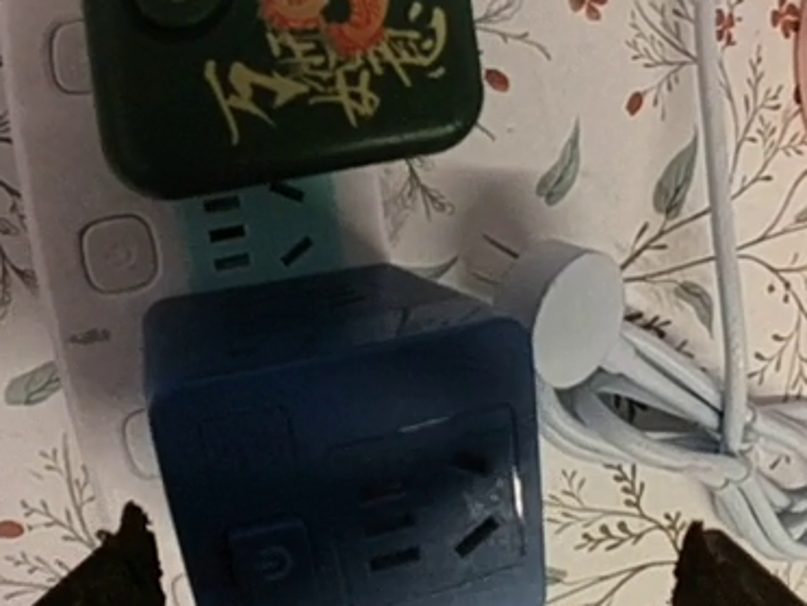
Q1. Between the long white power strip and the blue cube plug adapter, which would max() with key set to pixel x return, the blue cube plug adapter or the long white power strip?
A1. the blue cube plug adapter

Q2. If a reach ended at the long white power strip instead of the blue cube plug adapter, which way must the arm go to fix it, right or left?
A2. right

